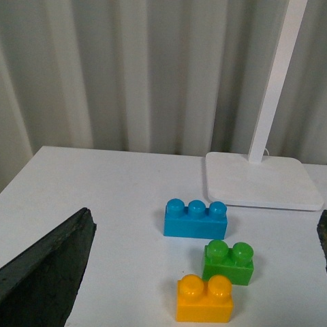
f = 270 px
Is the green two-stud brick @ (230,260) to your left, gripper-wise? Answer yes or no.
No
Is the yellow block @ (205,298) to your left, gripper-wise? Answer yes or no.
No
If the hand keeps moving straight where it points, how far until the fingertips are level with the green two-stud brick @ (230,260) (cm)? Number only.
16.3
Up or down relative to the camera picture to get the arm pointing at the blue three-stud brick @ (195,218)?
down
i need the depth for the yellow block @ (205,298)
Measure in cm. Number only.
30.1
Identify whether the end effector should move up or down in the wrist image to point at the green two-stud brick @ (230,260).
down
